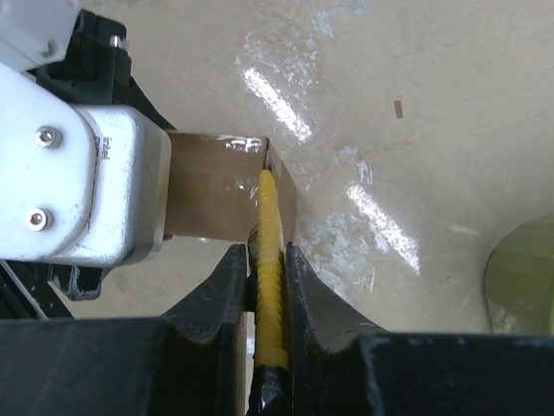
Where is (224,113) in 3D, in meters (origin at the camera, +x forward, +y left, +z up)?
(0.413, 0.056, 0.100)

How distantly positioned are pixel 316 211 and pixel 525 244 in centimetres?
18.2

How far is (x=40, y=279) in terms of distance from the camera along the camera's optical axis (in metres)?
0.452

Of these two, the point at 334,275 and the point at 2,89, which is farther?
the point at 334,275

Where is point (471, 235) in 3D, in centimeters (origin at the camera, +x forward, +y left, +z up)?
(37.7, -18.7, -2.6)

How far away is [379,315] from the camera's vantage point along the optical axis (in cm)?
38.9

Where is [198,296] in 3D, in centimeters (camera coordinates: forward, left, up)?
(9.3, 1.9, -2.1)

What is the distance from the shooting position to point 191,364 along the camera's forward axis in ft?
0.149

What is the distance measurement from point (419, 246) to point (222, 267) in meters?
0.310

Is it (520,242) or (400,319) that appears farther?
(400,319)

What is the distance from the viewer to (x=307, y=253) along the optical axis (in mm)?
399

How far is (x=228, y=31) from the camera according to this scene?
16.23 inches

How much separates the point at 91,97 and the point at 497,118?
15.04 inches

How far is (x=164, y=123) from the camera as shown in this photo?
24.1 cm

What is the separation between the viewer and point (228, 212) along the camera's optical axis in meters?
0.219

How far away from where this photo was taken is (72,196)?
0.305 feet

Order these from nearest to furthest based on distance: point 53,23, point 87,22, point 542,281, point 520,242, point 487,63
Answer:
point 53,23 → point 87,22 → point 542,281 → point 520,242 → point 487,63

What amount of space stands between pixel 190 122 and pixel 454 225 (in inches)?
11.37

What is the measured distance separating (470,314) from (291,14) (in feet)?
1.148

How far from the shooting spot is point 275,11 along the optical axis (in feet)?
1.330

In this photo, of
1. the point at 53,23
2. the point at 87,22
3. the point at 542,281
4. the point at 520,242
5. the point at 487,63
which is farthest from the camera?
the point at 487,63

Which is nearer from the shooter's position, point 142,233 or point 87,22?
point 142,233

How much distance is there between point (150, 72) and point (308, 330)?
41.8 centimetres
